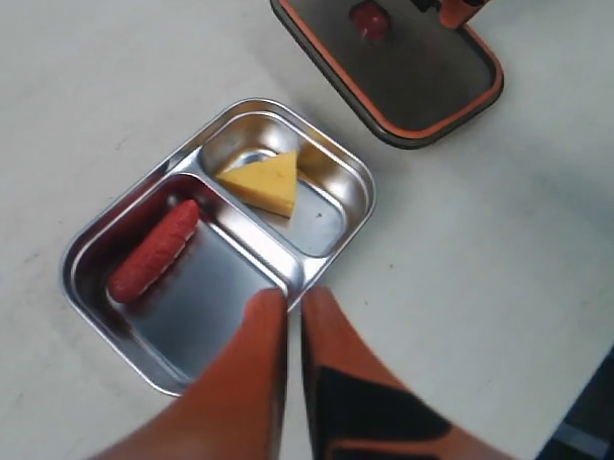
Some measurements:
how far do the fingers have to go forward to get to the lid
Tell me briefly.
The gripper's remaining advance to be level with the lid is 16.6in.
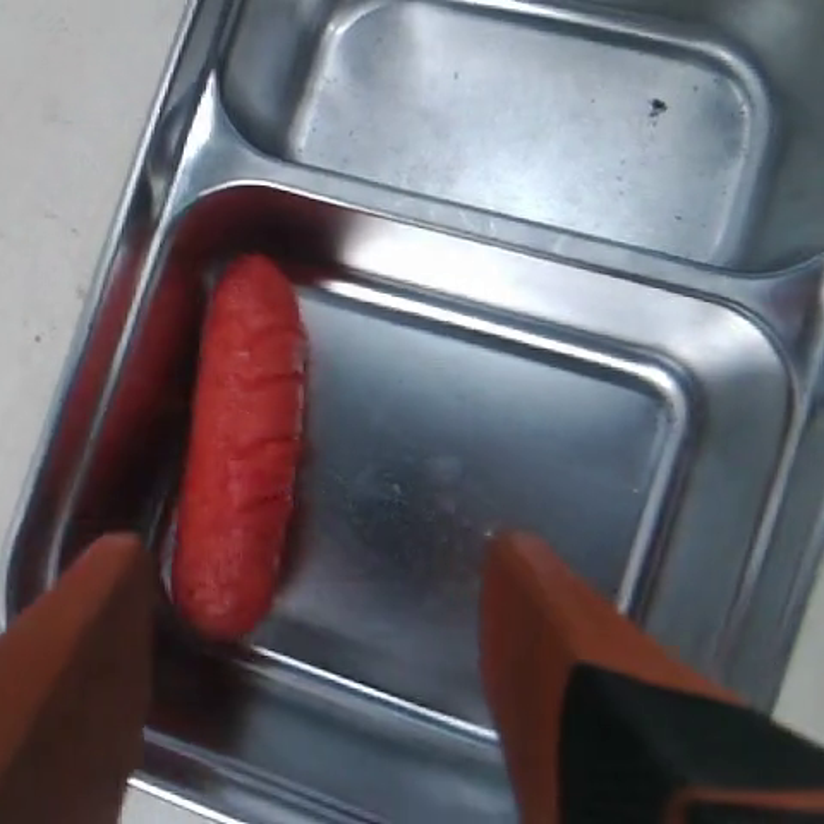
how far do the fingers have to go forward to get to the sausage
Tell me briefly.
The gripper's remaining advance to be level with the sausage is 3.5in.
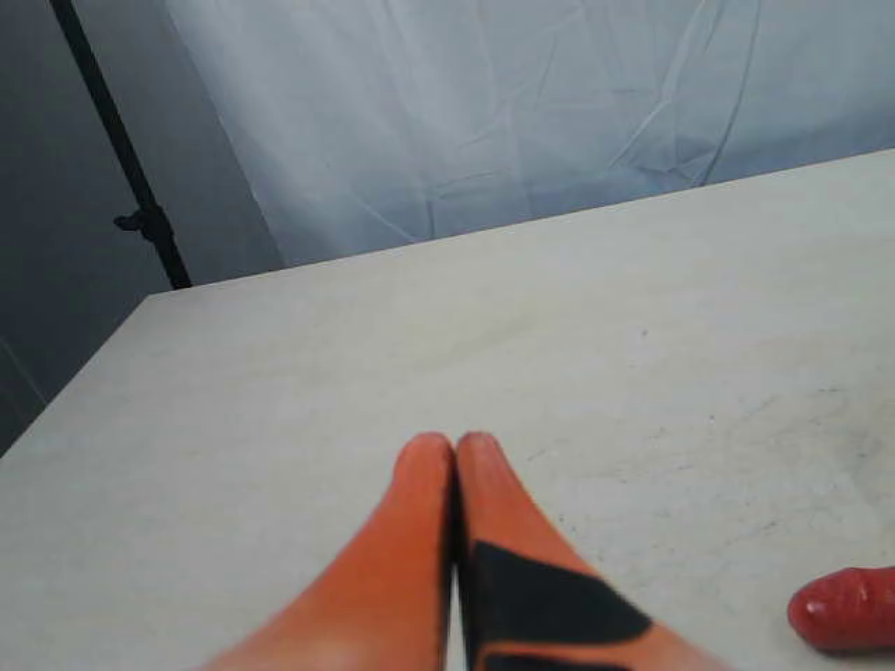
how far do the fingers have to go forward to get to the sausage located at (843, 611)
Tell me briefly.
The gripper's remaining advance to be level with the sausage located at (843, 611) is 3.9in.
